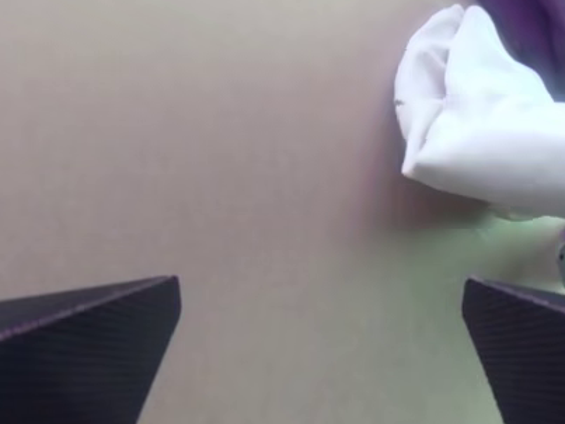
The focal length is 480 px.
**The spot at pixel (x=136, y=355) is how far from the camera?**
9.0 cm

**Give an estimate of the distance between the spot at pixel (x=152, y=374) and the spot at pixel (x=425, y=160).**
22.6 cm

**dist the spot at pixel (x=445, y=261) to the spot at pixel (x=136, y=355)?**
34.9 cm

